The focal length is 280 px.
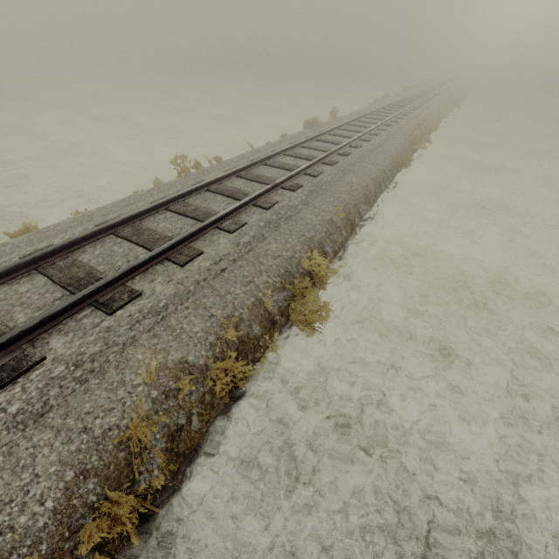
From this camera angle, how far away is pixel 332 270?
230 inches

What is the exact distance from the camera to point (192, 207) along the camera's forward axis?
265 inches

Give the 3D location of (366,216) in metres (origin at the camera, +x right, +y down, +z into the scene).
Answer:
(2.66, -1.94, 8.57)

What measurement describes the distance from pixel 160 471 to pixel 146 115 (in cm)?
2397

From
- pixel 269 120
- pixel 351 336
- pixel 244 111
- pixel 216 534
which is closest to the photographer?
pixel 216 534

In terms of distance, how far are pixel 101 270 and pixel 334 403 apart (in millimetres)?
4470

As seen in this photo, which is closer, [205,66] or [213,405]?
[213,405]

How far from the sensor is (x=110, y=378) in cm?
348

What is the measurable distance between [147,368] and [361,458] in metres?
3.04

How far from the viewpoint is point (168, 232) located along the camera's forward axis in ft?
19.4

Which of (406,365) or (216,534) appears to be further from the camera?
(406,365)

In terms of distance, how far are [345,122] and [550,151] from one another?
14.5 m

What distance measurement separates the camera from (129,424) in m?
3.00

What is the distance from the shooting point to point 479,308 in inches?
245

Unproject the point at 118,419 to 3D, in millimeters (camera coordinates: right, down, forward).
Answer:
(-1801, 1566, 3123)

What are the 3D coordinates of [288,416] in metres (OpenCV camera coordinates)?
(0.13, 1.99, 4.06)

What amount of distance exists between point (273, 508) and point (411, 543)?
1.54 meters

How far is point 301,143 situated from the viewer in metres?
11.4

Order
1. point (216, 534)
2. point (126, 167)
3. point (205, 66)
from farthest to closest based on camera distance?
point (205, 66) > point (126, 167) > point (216, 534)

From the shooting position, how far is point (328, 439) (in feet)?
12.6

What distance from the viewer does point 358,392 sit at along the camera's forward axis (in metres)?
4.43

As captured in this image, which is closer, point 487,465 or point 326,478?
point 326,478
